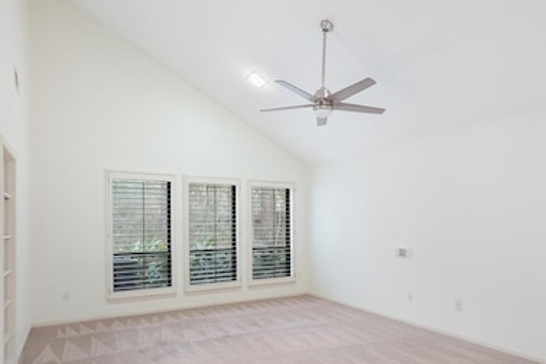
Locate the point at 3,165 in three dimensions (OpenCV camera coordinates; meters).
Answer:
(-2.34, -0.12, 3.75)

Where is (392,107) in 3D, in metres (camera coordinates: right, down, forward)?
(1.49, -0.89, 5.05)

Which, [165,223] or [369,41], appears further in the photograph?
[165,223]

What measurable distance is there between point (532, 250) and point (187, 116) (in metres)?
5.19

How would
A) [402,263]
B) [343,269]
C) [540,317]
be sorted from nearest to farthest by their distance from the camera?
[540,317] < [402,263] < [343,269]

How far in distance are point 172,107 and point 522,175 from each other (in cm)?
499

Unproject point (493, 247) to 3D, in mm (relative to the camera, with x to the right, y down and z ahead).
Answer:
(2540, 767, 4457)

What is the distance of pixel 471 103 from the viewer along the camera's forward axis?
175 inches

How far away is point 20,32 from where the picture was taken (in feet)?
16.2

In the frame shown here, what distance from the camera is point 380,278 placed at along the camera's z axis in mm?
6016

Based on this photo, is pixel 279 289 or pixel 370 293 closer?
pixel 370 293

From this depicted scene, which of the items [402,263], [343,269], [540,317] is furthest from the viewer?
[343,269]

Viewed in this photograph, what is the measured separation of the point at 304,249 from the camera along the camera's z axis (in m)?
7.71

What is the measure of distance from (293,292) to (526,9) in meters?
5.74

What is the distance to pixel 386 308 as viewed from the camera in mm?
5850

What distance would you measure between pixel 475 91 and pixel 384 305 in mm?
3282

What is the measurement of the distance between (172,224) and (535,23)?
5.22 meters

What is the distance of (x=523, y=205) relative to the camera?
4.20 m

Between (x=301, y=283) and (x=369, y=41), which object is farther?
(x=301, y=283)

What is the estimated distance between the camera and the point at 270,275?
7.34m

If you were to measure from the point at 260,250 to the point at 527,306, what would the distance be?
4.35m

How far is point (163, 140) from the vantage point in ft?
21.4

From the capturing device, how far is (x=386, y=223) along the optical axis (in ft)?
19.6
